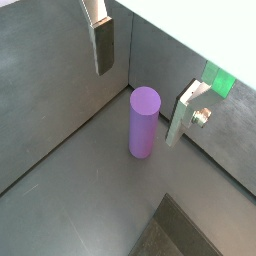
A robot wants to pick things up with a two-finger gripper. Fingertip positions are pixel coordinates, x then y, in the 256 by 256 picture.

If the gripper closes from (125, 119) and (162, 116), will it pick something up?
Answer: Yes

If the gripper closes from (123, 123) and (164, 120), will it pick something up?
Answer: Yes

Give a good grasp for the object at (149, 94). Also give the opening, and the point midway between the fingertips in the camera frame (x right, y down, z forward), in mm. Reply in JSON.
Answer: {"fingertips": [[123, 112], [164, 120]], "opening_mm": 71, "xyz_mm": [33, -16, 277]}

